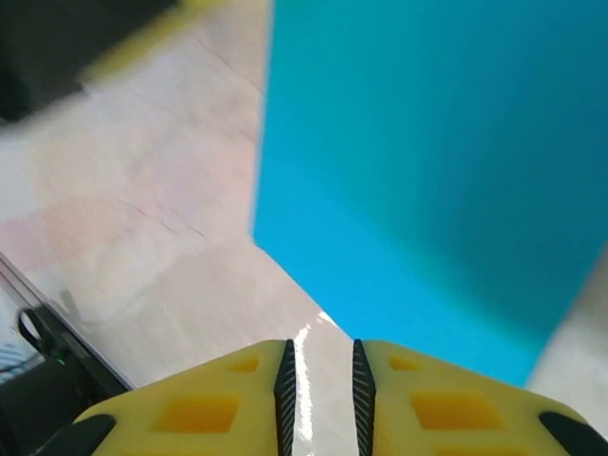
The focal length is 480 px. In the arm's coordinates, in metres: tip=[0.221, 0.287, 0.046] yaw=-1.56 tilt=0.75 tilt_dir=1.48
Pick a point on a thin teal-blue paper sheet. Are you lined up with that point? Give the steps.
Thin teal-blue paper sheet: pixel (489, 57)
Spot straight below the gripper: (428, 280)
Gap right in the picture ≈ 0.010 m
Gap up in the picture ≈ 0.055 m
Picture right, in the arm's axes = (cos(yaw), sin(yaw)) = (cos(-1.56), sin(-1.56)) = (0.011, -1.000)
Picture up, in the arm's axes = (-sin(yaw), cos(yaw)) = (1.000, 0.011)
Move = gap right × picture right + gap up × picture up = 0.010 × (0.011, -1.000) + 0.055 × (1.000, 0.011) = (0.055, -0.009) m
Goal = tip + move = (0.221, 0.287) + (0.055, -0.009) = (0.276, 0.278) m
Distance to move = √(0.055² + (-0.009)²) = 0.056 m
Lined up (within 0.02 m)? 0.056 ≥ 0.02, so no
